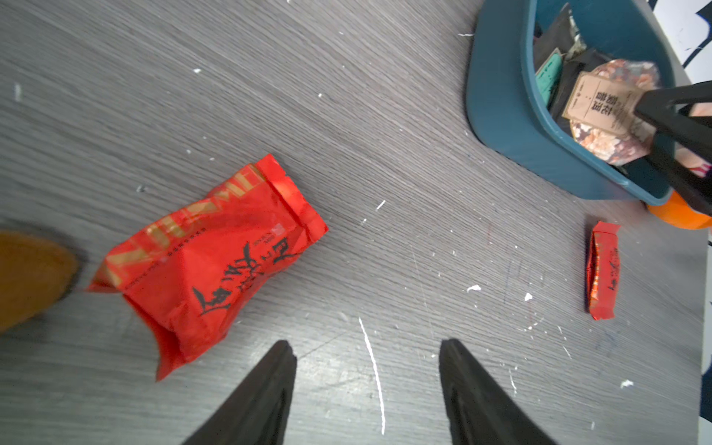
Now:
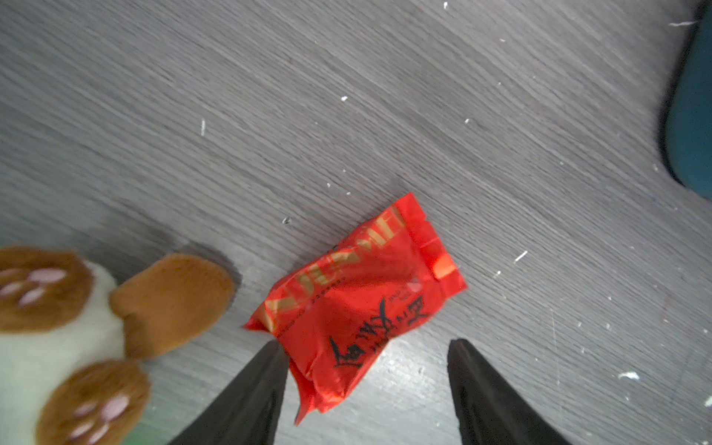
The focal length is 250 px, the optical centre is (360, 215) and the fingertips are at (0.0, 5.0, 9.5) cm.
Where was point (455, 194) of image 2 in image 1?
[318, 156]
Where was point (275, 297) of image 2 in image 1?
[119, 251]
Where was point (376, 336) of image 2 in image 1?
[242, 276]
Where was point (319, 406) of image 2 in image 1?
[185, 357]
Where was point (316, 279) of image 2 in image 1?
[171, 231]
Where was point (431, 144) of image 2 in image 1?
[291, 114]
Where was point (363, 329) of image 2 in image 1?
[227, 272]
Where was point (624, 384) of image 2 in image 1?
[471, 295]
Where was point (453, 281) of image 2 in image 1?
[318, 226]
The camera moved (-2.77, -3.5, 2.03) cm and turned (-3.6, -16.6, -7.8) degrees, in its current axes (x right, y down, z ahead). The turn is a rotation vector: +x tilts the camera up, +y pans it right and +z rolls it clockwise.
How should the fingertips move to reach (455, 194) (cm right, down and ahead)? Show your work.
In image 1: (318, 156)
Lens distortion: small
Without the rotation = (318, 156) rotated by (3.6, 16.6, 7.8) degrees = (400, 139)
Shift in x = 400 - 455 = -55 px
Pixels from centre = 400 - 360 = 40 px
Depth = (focal length * move right - pixels from centre * move ahead) / shift = (250 * (-2.77) - 40 * 2.03) / (-55) = (-692.5 - 81.2) / (-55) = -773.7 / (-55) = 14.1 cm
Right of the camera = (x - centre x) * depth / focal length = (455 - 360) * 14.1 / 250 = 5.4 cm
Down from the camera = (y - centre y) * depth / focal length = (194 - 215) * 14.1 / 250 = -1.2 cm
Offset = (right, down, depth) - fingertips = (5.4, -1.2, 14.1) - (0.0, 5.0, 9.5) = (5.4, -6.2, 4.6) cm
Is that point where the fingertips would close? no
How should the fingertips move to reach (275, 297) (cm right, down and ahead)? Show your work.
In image 1: (119, 251)
Lens distortion: small
Without the rotation = (119, 251) rotated by (3.6, 16.6, 7.8) degrees = (230, 207)
Shift in y = 207 - 297 = -90 px
Pixels from centre = 207 - 215 = -8 px
Depth = (focal length * move down - pixels from centre * move ahead) / shift = (250 * (-3.5) - (-8) * 2.03) / (-90) = (-875 - (-16.24)) / (-90) = -858.76 / (-90) = 9.5 cm
Right of the camera: about -3.3 cm
Down from the camera: about 2.9 cm
Offset = (right, down, depth) - fingertips = (-3.3, 2.9, 9.5) - (0.0, 5.0, 9.5) = (-3.3, -2.1, 0.0) cm
Is that point where the fingertips would close? no
